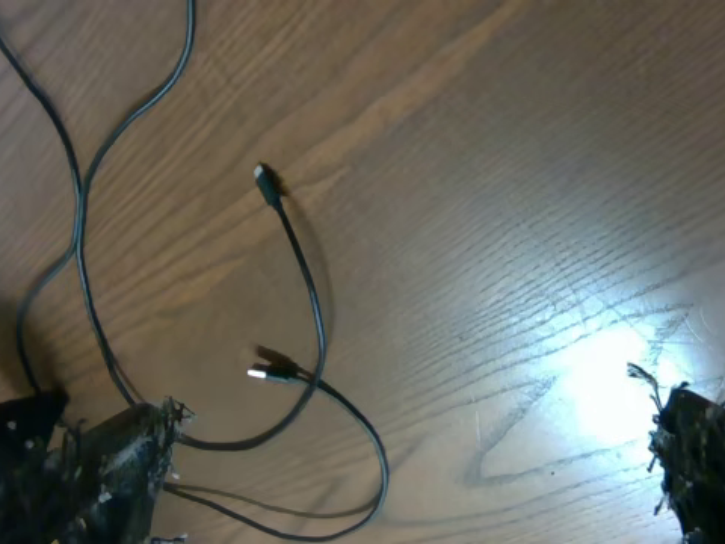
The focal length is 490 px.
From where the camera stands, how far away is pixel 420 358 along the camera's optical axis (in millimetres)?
330

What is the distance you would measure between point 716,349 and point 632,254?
0.07 m

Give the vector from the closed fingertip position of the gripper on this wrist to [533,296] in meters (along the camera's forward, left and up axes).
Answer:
(0.193, -0.096, 0.019)

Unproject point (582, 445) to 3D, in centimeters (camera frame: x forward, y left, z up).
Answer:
(30.8, -14.3, -11.3)

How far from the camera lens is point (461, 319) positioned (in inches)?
12.20

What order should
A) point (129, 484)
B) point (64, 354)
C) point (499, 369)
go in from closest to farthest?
point (129, 484) → point (499, 369) → point (64, 354)

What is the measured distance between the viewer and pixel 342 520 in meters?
0.41

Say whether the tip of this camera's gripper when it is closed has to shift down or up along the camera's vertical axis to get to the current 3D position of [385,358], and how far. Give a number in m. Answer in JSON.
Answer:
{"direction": "down", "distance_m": 0.026}

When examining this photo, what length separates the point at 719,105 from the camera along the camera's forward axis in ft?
0.73

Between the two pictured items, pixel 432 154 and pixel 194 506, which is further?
pixel 194 506

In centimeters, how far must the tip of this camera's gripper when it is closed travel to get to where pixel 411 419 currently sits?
26.6

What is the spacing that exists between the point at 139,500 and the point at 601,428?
11.44 inches

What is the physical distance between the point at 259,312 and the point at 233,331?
0.03 metres

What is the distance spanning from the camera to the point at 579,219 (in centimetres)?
26.4

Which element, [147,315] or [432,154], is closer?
[432,154]

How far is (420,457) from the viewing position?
35.8 centimetres

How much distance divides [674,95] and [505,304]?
5.61 inches

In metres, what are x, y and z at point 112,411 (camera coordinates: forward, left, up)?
(0.464, 0.228, -0.128)

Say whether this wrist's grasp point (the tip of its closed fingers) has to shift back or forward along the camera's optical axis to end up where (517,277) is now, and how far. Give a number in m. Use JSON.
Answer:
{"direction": "forward", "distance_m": 0.193}

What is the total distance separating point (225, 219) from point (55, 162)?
151 millimetres

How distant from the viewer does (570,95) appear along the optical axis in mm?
246

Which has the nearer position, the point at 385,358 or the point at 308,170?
the point at 308,170

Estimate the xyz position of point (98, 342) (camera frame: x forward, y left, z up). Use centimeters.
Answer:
(43.8, 22.6, -6.1)

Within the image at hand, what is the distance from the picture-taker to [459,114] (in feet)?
0.88

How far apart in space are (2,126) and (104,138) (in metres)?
0.10

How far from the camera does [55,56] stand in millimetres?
354

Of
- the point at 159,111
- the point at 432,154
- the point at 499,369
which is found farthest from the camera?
the point at 159,111
